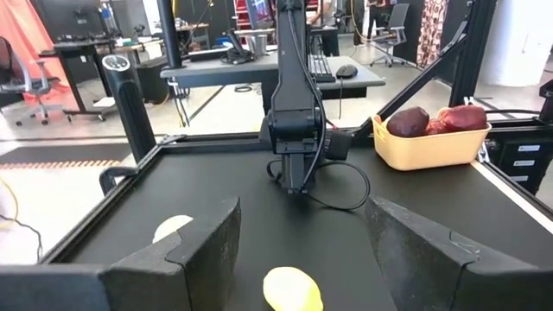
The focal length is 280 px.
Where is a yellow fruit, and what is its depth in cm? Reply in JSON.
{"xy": [290, 288], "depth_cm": 29.7}
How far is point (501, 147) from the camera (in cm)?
66.9
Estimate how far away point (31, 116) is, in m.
4.04
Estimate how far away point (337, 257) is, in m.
0.38
